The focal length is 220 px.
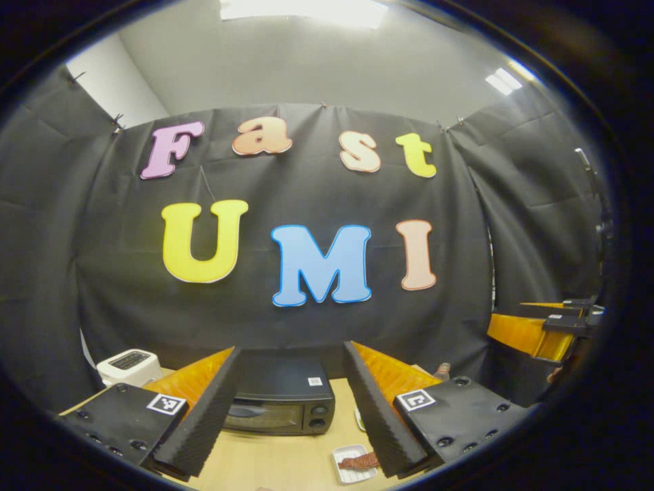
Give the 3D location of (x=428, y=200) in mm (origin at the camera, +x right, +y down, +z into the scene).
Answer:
(468, -227, 902)

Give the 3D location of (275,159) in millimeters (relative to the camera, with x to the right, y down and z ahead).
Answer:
(-189, -383, 777)

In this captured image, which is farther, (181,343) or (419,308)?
(419,308)

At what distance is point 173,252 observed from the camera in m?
0.639

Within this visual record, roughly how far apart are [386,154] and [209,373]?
1030mm

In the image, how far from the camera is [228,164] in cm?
73.9

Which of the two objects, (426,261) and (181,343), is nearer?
(181,343)

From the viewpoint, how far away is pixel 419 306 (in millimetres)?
809

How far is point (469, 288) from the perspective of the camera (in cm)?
81.5

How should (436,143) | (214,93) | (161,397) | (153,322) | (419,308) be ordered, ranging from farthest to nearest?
1. (214,93)
2. (436,143)
3. (419,308)
4. (153,322)
5. (161,397)

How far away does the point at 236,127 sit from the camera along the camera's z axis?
772mm

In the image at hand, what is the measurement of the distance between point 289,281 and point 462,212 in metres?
0.851

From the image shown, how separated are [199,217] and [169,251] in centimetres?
18.4

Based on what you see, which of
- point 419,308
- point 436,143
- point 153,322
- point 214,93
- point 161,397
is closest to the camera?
point 161,397

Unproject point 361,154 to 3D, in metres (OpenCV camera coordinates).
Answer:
(0.162, -0.440, 0.859)

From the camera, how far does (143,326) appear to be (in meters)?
0.567

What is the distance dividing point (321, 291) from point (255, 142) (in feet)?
2.368

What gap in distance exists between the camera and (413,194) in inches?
34.90

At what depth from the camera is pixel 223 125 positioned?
30.01 inches

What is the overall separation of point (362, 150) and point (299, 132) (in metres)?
0.282

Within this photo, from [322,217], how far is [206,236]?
0.430 m

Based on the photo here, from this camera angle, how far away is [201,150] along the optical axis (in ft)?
2.377

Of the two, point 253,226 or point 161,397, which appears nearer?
point 161,397
